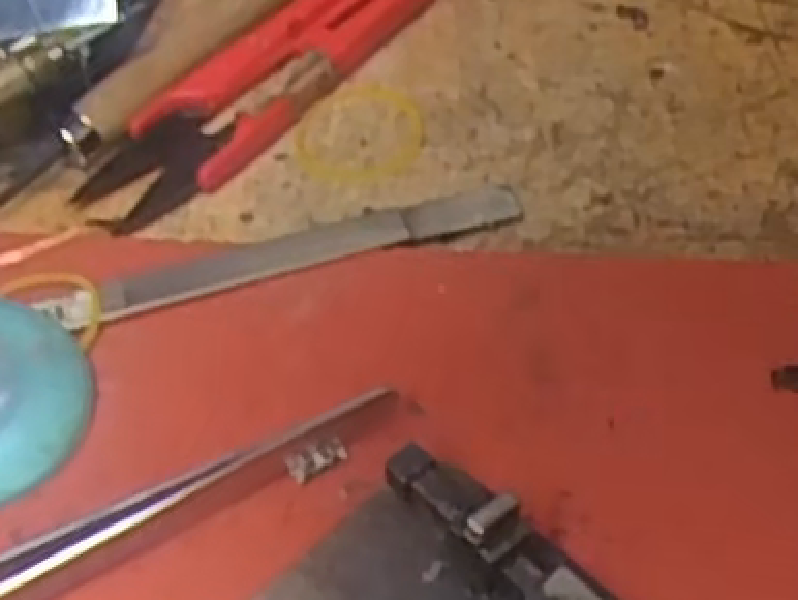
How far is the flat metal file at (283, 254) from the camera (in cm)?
25.3
